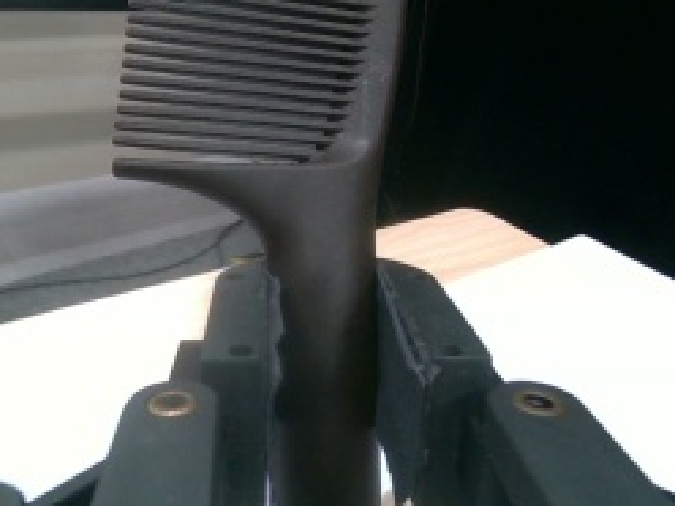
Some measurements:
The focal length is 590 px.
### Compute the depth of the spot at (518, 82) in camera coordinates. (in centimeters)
Estimated at 119.0 cm.

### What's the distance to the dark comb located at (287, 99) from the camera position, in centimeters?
Depth: 8.5 cm.

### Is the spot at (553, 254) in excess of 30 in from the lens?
no

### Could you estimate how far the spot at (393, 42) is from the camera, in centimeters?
I'd estimate 8.6 cm.

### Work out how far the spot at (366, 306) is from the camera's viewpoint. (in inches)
The spot at (366, 306) sits about 3.4 in away.

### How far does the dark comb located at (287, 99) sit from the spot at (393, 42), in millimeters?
About 17 mm.

